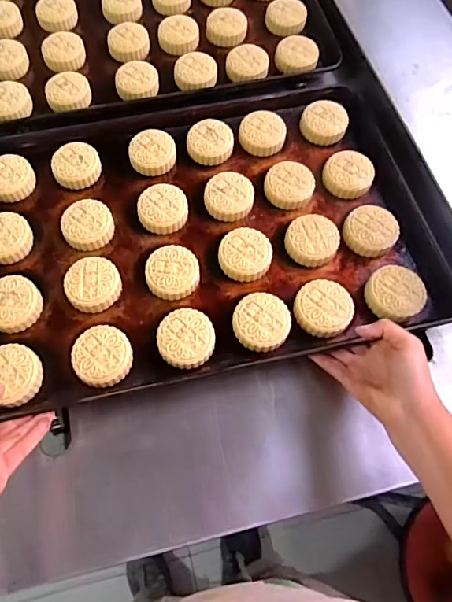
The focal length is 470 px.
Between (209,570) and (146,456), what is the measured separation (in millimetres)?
882

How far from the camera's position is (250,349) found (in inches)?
22.49

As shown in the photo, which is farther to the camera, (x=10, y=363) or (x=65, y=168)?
(x=65, y=168)

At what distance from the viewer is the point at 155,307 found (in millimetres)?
601

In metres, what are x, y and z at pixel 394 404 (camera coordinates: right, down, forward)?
(0.166, 0.101, 0.502)

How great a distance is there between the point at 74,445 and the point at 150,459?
0.09 metres

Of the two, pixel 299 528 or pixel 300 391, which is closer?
pixel 300 391

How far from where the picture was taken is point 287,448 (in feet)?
1.86

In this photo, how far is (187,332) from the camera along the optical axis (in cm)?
55.6

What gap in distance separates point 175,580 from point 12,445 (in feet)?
3.09

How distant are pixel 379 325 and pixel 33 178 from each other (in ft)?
1.62

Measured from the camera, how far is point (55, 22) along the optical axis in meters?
0.74

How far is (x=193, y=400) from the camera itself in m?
0.58

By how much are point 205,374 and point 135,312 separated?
116 millimetres

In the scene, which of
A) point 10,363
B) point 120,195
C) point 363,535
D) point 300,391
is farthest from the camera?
point 363,535

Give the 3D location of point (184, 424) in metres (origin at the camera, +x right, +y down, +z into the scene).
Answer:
(-0.051, 0.143, 0.572)

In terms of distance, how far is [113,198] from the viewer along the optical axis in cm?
65.4

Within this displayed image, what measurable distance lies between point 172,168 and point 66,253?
0.651 feet

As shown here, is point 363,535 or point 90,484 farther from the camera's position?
point 363,535

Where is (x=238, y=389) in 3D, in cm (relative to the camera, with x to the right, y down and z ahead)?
(1.2, 10.5, 59.0)

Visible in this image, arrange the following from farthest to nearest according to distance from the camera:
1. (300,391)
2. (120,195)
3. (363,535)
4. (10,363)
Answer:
(363,535)
(120,195)
(300,391)
(10,363)

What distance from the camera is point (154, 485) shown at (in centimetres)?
54.8

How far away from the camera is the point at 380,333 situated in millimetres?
520
